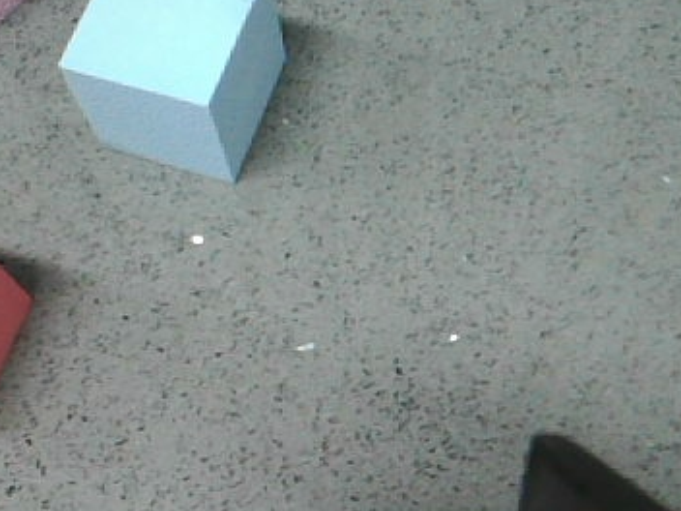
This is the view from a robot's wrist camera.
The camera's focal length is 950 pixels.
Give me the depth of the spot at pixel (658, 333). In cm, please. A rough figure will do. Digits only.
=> 35
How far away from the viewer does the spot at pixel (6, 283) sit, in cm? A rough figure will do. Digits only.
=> 34
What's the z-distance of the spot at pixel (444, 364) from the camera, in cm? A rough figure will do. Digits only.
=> 35
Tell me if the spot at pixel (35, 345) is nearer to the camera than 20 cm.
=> No.
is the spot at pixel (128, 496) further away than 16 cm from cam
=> Yes.
